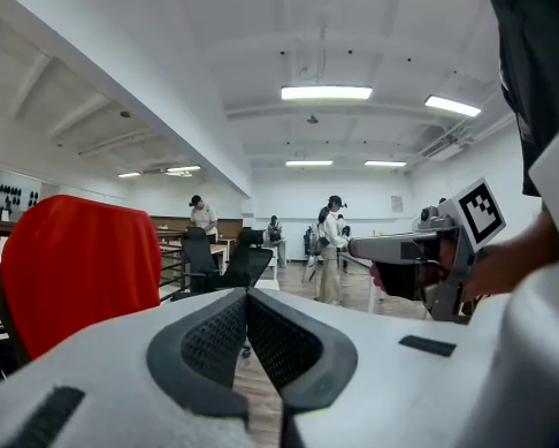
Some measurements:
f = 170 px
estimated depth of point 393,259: 197 millimetres.
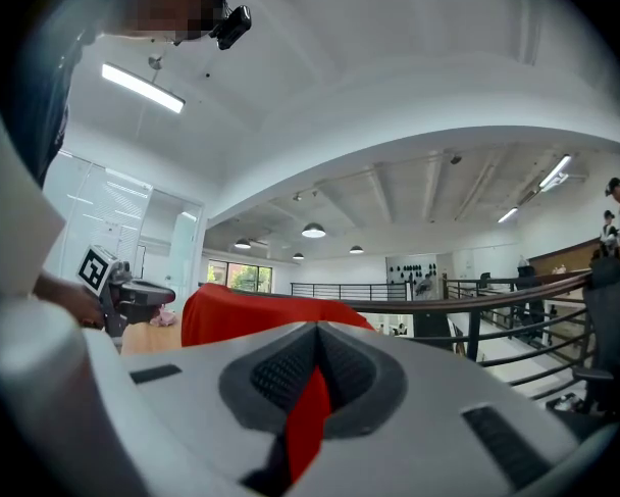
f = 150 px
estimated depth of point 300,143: 1682 millimetres.
